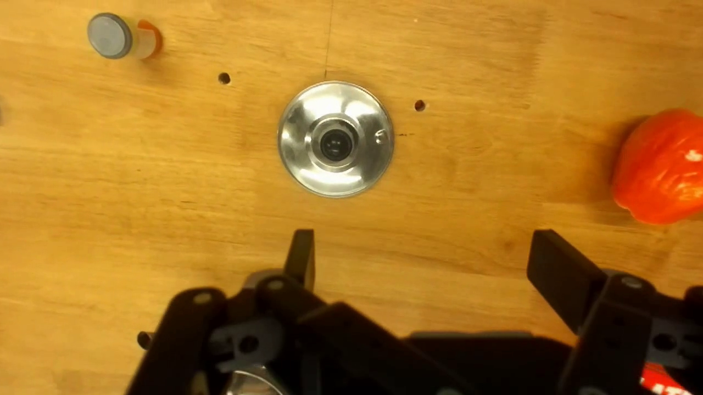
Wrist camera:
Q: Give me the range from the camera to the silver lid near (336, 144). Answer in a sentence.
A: It's about 308 mm away.
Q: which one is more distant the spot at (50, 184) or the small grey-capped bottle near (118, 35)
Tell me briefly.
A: the spot at (50, 184)
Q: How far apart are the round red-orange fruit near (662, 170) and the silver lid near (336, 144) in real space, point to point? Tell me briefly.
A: About 232 mm.
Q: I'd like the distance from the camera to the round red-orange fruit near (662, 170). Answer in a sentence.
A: It's about 282 mm away.
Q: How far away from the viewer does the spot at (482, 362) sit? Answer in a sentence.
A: That's 87 mm.
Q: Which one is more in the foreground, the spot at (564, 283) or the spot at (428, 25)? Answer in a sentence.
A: The spot at (564, 283) is closer.
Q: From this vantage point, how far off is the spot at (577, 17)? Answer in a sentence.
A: Its depth is about 306 mm.
